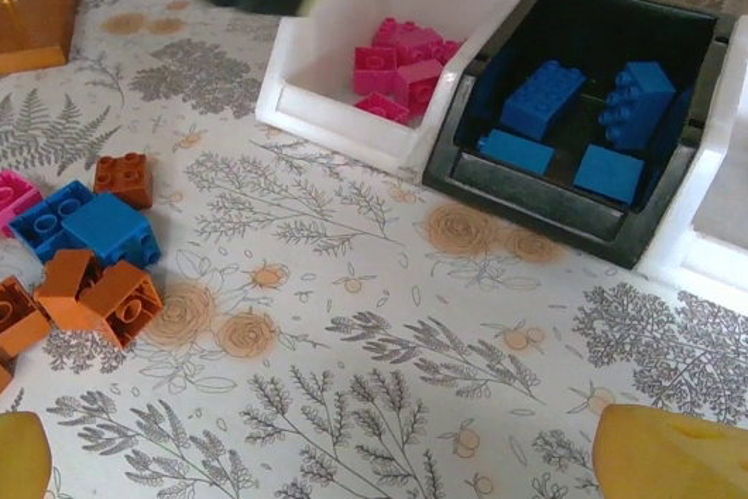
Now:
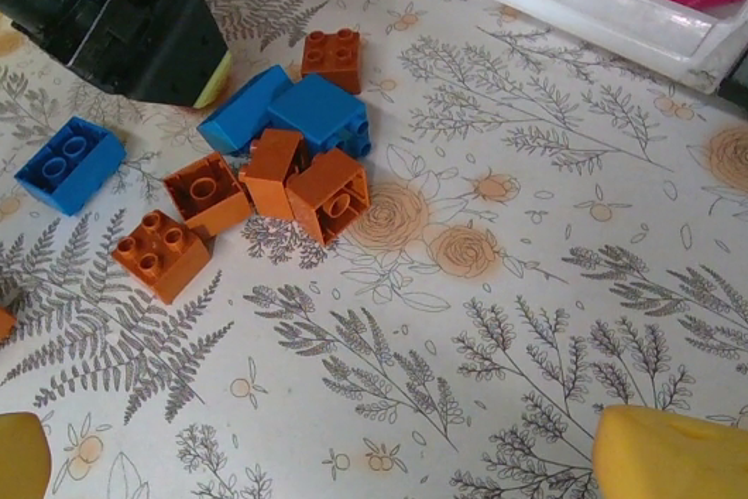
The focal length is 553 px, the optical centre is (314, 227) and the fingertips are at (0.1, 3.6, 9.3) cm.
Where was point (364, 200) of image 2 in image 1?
[157, 302]
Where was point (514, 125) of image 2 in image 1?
[283, 221]
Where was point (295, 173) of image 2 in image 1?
[89, 286]
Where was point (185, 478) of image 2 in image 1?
out of view
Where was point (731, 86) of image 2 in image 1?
[429, 177]
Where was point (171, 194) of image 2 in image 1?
out of view
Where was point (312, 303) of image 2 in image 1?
[113, 404]
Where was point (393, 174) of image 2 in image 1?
[183, 275]
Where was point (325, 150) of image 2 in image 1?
[112, 263]
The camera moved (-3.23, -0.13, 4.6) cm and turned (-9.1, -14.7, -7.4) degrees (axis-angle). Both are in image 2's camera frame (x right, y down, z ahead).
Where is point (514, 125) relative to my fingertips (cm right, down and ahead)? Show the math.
In image 1: (283, 221)
Lens distortion: small
Without the rotation = (283, 221) rotated by (9.1, 14.7, 7.4) degrees = (434, 136)
Disparity in x = 434 - 514 = -80 px
Pixels from centre = 434 - 314 = 120 px
Depth = (focal length × move right - pixels from centre × move ahead) / disparity = (553 × (-3.23) - 120 × 4.6) / (-80) = (-1786.19 - 552) / (-80) = -2338.19 / (-80) = 29.2 cm
Right of the camera = (x - centre x) × depth / focal length = (514 - 314) × 29.2 / 553 = 10.6 cm
Down from the camera = (y - centre y) × depth / focal length = (125 - 227) × 29.2 / 553 = -5.4 cm
Offset = (right, down, depth) - fingertips = (10.6, -5.4, 29.2) - (0.1, 3.6, 9.3) = (10.5, -9.0, 19.9) cm
Between the fingers? no
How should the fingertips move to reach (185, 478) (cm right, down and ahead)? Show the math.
In image 1: out of view, so can't triangulate
Depth by eye ≈ 21.6 cm
Right of the camera = (x - centre x) × depth / focal length = (185 - 314) × 21.6 / 553 = -5.0 cm
Down from the camera = (y - centre y) × depth / focal length = (478 - 227) × 21.6 / 553 = 9.8 cm
Offset = (right, down, depth) - fingertips = (-5.0, 9.8, 21.6) - (0.1, 3.6, 9.3) = (-5.1, 6.2, 12.3) cm
Between the fingers? no
